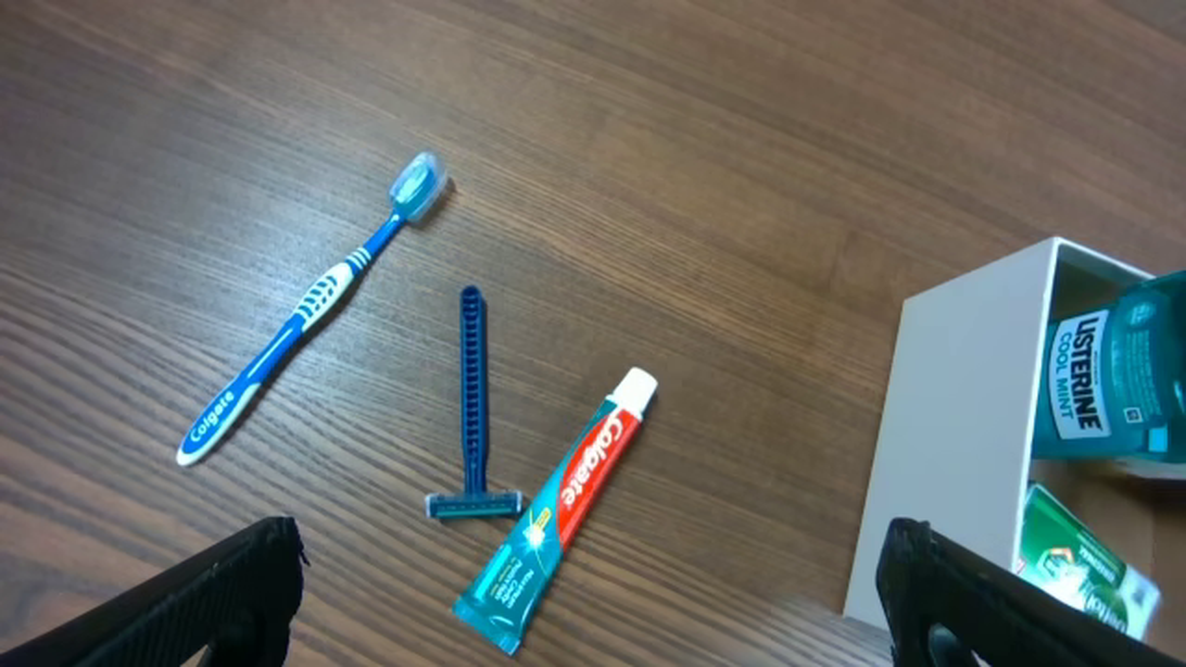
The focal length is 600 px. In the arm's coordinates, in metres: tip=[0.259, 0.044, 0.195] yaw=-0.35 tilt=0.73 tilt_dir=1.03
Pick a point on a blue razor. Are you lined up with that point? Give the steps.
Blue razor: at (479, 503)
Spot straight below the gripper: (522, 512)
Error right in the picture ≈ -0.021 m
Error up in the picture ≈ 0.004 m
Picture right, in the arm's axes = (cos(yaw), sin(yaw)) = (cos(-0.35), sin(-0.35)) = (0.939, -0.343)
Picture up, in the arm's axes = (-sin(yaw), cos(yaw)) = (0.343, 0.939)
Move = error right × picture right + error up × picture up = -0.021 × (0.939, -0.343) + 0.004 × (0.343, 0.939) = (-0.018, 0.011) m
Target = tip + move = (0.259, 0.044) + (-0.018, 0.011) = (0.241, 0.055) m
Distance to move = √((-0.018)² + 0.011²) = 0.021 m
Lined up (within 0.02 m)? 0.021 ≥ 0.02, so no
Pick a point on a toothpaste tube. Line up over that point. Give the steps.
Toothpaste tube: at (501, 599)
Spot straight below the gripper: (522, 512)
Error right in the picture ≈ -0.008 m
Error up in the picture ≈ -0.038 m
Picture right, in the arm's axes = (cos(yaw), sin(yaw)) = (cos(-0.35), sin(-0.35)) = (0.939, -0.343)
Picture up, in the arm's axes = (-sin(yaw), cos(yaw)) = (0.343, 0.939)
Move = error right × picture right + error up × picture up = -0.008 × (0.939, -0.343) + (-0.038) × (0.343, 0.939) = (-0.021, -0.033) m
Target = tip + move = (0.259, 0.044) + (-0.021, -0.033) = (0.238, 0.011) m
Distance to move = √((-0.021)² + (-0.033)²) = 0.039 m
Lined up to begin with (within 0.02 m)? 0.039 ≥ 0.02, so no
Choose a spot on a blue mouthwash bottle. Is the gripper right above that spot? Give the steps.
Blue mouthwash bottle: at (1114, 395)
Spot straight below the gripper: (522, 512)
Error right in the picture ≈ 0.237 m
Error up in the picture ≈ 0.048 m
Picture right, in the arm's axes = (cos(yaw), sin(yaw)) = (cos(-0.35), sin(-0.35)) = (0.939, -0.343)
Picture up, in the arm's axes = (-sin(yaw), cos(yaw)) = (0.343, 0.939)
Move = error right × picture right + error up × picture up = 0.237 × (0.939, -0.343) + 0.048 × (0.343, 0.939) = (0.239, -0.036) m
Target = tip + move = (0.259, 0.044) + (0.239, -0.036) = (0.498, 0.008) m
Distance to move = √(0.239² + (-0.036)²) = 0.242 m
Lined up (within 0.02 m)? 0.242 ≥ 0.02, so no
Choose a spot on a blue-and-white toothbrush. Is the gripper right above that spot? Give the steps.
Blue-and-white toothbrush: at (421, 182)
Spot straight below the gripper: (522, 512)
Error right in the picture ≈ -0.057 m
Error up in the picture ≈ 0.160 m
Picture right, in the arm's axes = (cos(yaw), sin(yaw)) = (cos(-0.35), sin(-0.35)) = (0.939, -0.343)
Picture up, in the arm's axes = (-sin(yaw), cos(yaw)) = (0.343, 0.939)
Move = error right × picture right + error up × picture up = -0.057 × (0.939, -0.343) + 0.160 × (0.343, 0.939) = (0.001, 0.170) m
Target = tip + move = (0.259, 0.044) + (0.001, 0.170) = (0.260, 0.214) m
Distance to move = √(0.001² + 0.170²) = 0.170 m
Lined up (within 0.02 m)? 0.170 ≥ 0.02, so no
